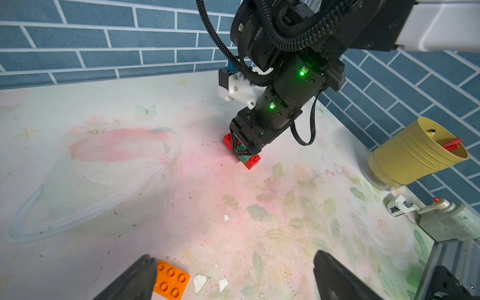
### Is the gap between the fingertips and the orange brick at (171,280) smaller than 10 inches? True or false?
True.

